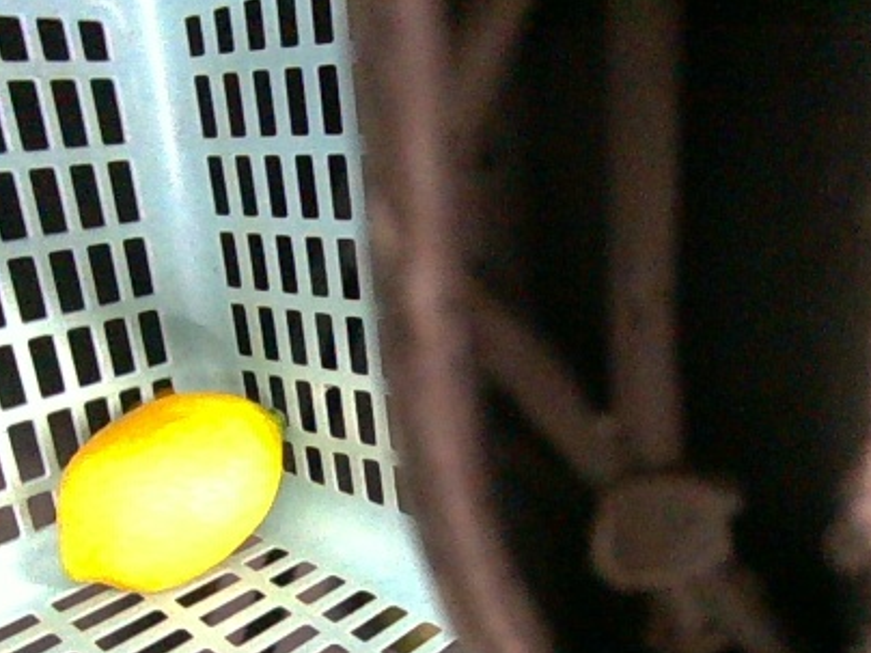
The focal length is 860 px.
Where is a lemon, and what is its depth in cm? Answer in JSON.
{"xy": [171, 488], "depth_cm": 29.2}
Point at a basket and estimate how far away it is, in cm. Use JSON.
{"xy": [156, 128], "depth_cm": 29.4}
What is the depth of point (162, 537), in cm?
29.1
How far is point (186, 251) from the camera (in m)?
0.310
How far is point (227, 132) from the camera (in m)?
0.283
